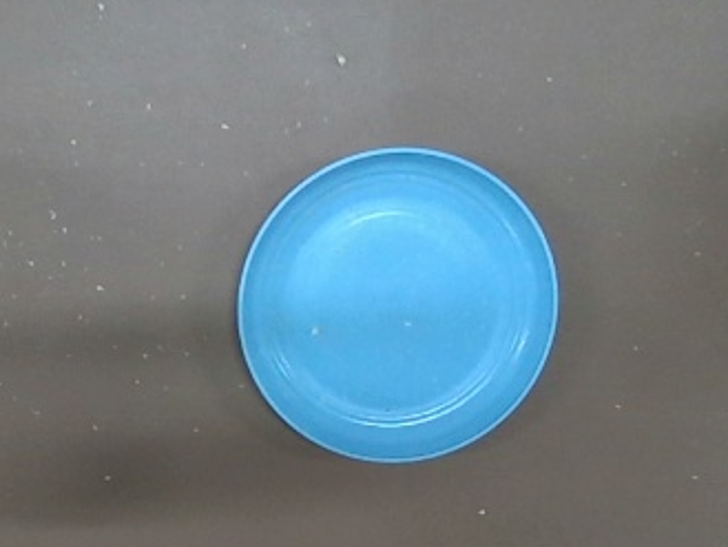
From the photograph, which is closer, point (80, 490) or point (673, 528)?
point (80, 490)

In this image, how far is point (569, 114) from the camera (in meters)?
0.57

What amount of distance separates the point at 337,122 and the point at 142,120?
0.396 feet

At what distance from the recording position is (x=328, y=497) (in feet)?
1.89

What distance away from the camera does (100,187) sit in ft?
1.72

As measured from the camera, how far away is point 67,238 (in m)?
0.53

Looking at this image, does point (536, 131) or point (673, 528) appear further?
point (673, 528)

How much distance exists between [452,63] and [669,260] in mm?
192

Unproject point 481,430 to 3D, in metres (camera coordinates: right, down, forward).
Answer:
(0.074, 0.102, 0.564)

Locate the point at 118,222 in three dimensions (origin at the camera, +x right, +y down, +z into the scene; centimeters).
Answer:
(-15.5, -3.2, 52.9)

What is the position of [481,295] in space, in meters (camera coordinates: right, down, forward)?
(0.073, 0.015, 0.564)

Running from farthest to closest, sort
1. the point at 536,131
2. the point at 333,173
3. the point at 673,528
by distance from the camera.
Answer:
the point at 673,528, the point at 536,131, the point at 333,173

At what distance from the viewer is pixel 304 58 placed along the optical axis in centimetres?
53.6

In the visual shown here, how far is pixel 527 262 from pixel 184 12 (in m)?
0.26

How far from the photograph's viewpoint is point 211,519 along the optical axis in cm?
56.5

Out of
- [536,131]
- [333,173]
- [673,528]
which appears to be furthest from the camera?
[673,528]

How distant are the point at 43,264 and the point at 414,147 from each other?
0.24m

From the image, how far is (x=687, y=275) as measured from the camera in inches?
23.45

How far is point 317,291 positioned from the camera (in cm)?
54.8

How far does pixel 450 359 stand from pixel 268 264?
13.4 centimetres

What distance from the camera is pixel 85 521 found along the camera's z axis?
55.1cm

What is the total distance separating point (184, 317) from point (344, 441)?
0.13 metres

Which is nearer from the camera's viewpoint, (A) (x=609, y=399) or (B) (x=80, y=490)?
(B) (x=80, y=490)
